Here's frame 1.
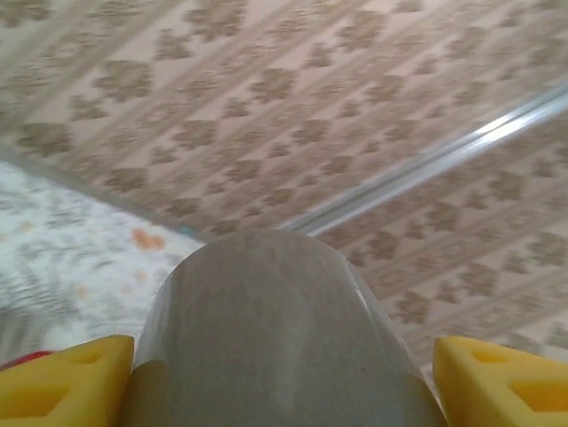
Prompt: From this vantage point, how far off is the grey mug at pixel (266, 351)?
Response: Approx. 7.6 cm.

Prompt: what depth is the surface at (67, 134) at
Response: Approx. 52.9 cm.

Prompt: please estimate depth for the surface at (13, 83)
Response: Approx. 44.3 cm.

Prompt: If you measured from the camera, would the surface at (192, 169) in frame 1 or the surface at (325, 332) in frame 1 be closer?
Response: The surface at (325, 332) in frame 1.

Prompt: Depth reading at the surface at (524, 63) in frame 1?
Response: Approx. 71.5 cm.

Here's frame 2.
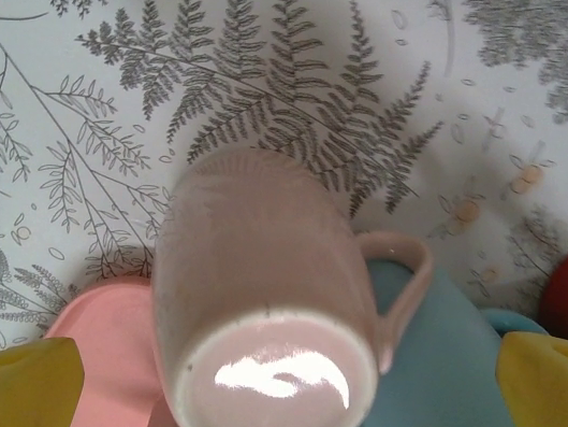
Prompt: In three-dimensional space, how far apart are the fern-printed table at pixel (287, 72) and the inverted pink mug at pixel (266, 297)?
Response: Approx. 11.1 cm.

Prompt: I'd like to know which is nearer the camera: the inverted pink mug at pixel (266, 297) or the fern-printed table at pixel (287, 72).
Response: The inverted pink mug.

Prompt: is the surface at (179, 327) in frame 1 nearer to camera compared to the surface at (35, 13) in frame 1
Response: Yep.

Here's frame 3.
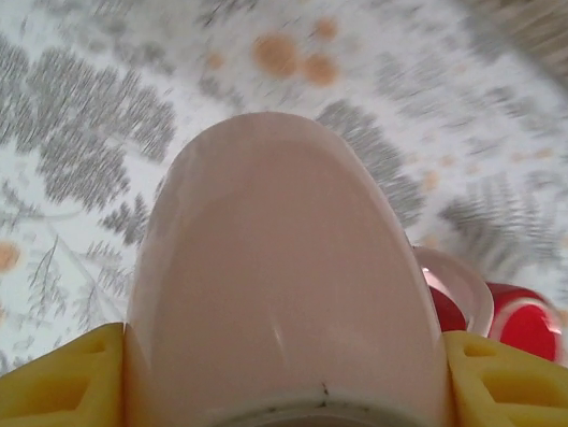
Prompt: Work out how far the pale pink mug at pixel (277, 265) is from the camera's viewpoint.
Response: Approx. 7.6 cm.

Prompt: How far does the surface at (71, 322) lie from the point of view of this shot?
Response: Approx. 28.3 cm.

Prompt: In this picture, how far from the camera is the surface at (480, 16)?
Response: Approx. 42.8 cm.

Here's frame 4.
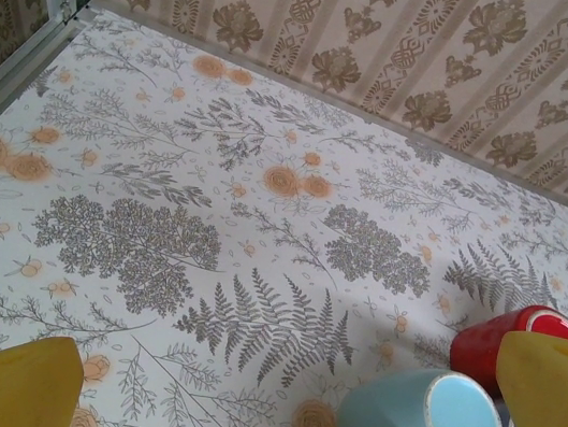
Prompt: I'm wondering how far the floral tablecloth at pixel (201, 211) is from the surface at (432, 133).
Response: Approx. 37.9 cm.

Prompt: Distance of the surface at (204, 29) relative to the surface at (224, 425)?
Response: Approx. 47.4 cm.

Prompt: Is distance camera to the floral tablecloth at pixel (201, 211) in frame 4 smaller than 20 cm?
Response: Nope.

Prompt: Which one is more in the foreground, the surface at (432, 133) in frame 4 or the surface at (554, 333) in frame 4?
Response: The surface at (554, 333) in frame 4.

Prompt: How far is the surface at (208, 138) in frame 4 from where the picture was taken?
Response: Approx. 45.2 cm.

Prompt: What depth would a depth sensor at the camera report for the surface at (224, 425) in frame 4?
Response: Approx. 31.4 cm.

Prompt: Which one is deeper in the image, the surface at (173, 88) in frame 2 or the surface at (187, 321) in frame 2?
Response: The surface at (173, 88) in frame 2.

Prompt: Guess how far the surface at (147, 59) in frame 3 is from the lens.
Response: Approx. 31.0 cm.

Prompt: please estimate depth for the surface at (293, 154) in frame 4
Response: Approx. 48.1 cm.

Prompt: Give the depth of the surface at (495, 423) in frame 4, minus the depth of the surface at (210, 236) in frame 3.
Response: 19.0 cm.

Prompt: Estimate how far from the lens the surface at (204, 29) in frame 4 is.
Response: Approx. 55.3 cm.

